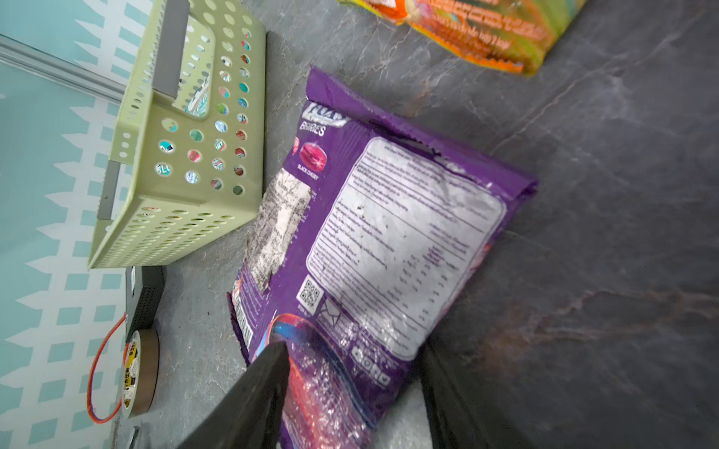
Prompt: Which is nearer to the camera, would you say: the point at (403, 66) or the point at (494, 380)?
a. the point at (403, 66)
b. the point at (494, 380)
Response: b

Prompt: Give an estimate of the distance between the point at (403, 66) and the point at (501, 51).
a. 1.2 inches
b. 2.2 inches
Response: b

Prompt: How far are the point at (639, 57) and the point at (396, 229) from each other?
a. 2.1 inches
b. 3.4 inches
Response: b

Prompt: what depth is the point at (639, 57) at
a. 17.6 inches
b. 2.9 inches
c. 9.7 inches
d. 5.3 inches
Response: b

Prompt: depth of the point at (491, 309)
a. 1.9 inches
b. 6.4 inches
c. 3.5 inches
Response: c

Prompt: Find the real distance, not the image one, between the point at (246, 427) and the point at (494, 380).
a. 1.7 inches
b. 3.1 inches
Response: b

